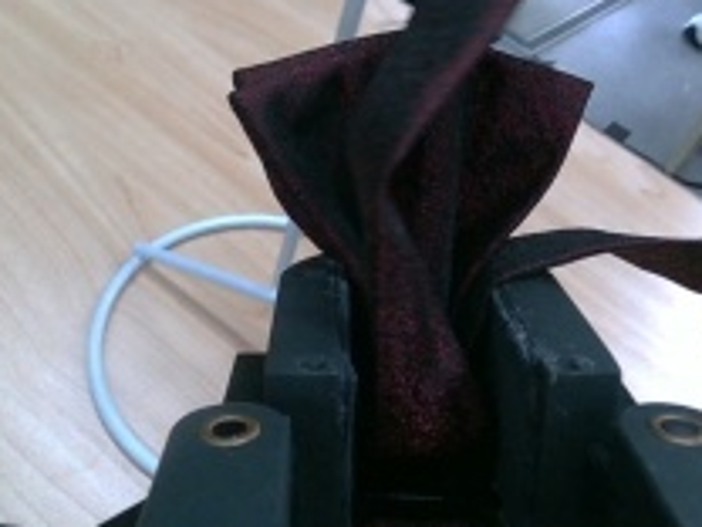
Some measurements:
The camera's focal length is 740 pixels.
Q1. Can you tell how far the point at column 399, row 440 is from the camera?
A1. roughly 0.087 m

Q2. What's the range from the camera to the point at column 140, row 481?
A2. roughly 0.248 m

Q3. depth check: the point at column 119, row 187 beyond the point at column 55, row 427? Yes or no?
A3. yes

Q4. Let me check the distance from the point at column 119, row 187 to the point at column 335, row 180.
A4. roughly 0.260 m

